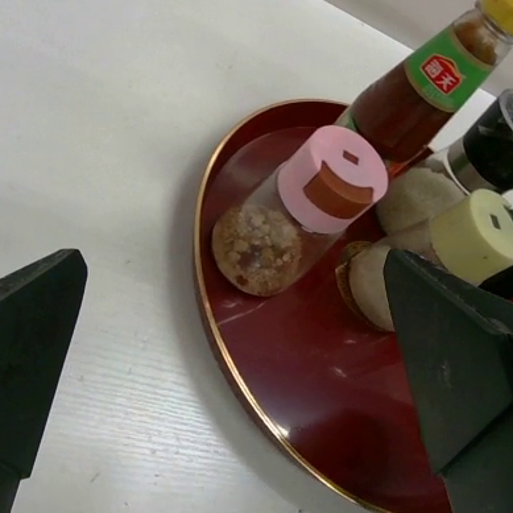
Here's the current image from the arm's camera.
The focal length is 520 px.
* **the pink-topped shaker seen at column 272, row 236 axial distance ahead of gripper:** 82 mm
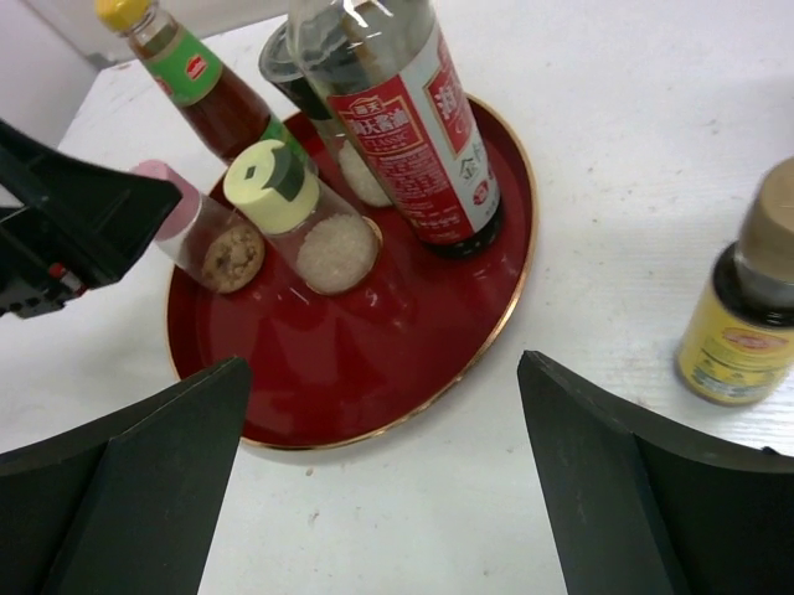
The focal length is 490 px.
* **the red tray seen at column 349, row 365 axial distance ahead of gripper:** 100 mm
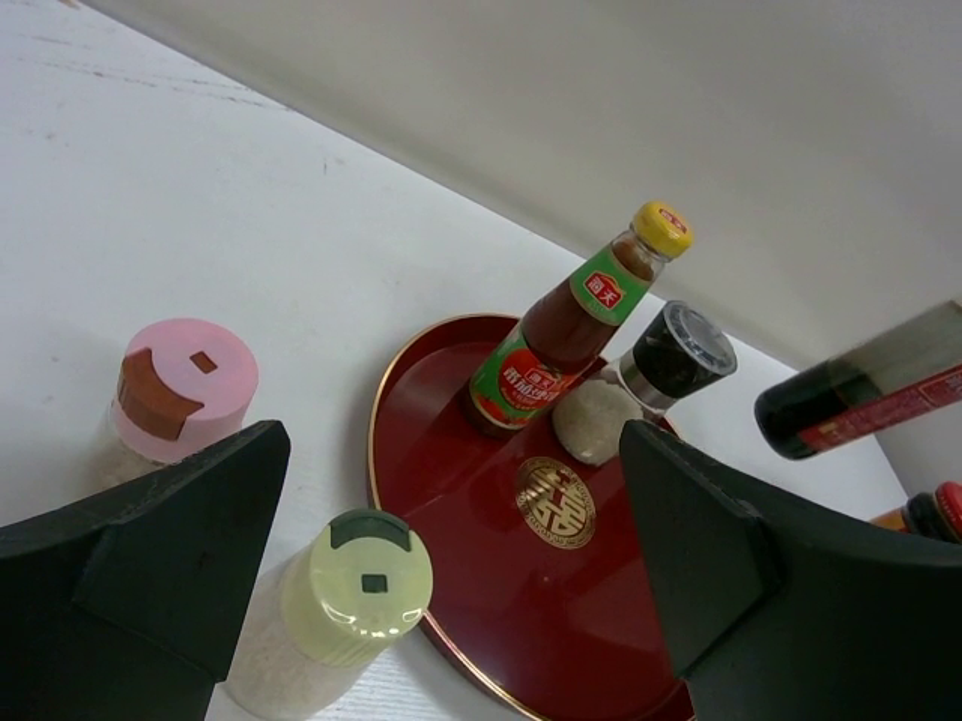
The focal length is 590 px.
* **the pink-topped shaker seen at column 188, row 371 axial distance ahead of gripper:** 52 mm
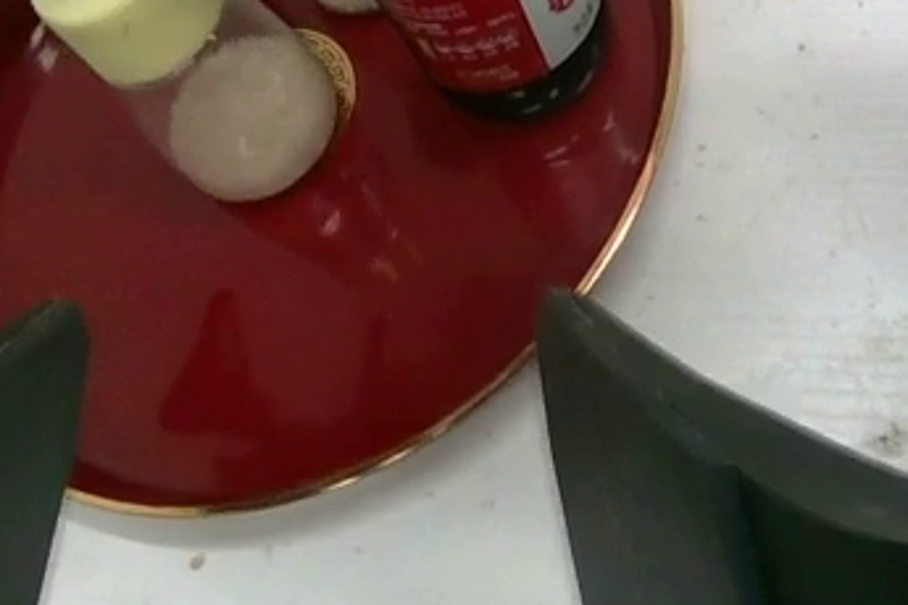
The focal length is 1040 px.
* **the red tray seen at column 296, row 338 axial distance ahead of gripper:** 97 mm
